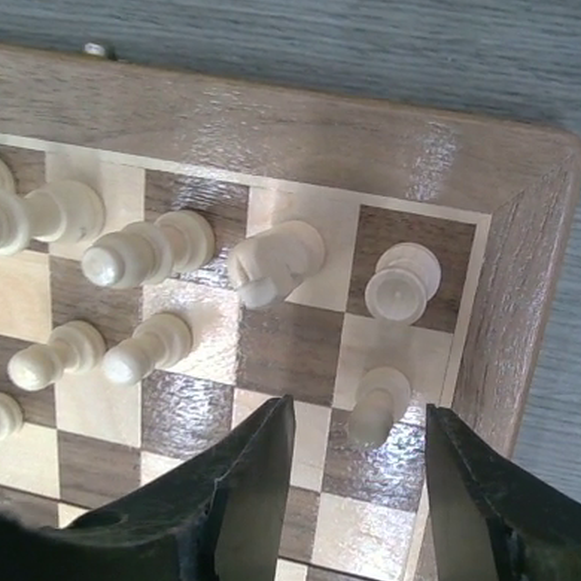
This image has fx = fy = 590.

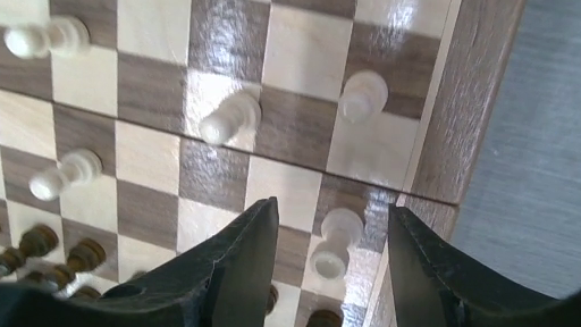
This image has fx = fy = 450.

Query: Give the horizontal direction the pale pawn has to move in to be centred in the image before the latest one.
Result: right
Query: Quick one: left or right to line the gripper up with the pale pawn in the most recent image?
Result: left
